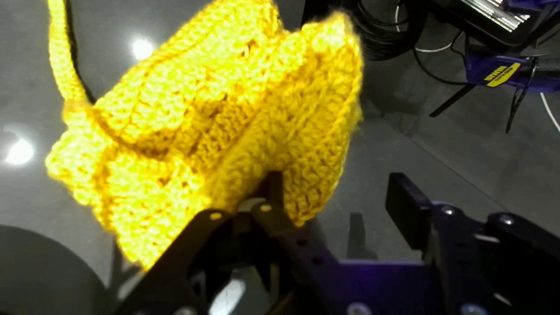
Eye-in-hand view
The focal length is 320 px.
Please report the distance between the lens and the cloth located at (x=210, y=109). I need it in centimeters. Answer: 17.2
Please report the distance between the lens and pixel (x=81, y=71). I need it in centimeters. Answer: 22.8
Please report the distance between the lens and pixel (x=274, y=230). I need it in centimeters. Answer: 10.6
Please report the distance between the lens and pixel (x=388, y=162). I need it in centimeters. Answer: 22.3
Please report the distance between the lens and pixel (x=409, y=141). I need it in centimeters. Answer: 22.8
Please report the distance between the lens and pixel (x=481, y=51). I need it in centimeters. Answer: 40.2
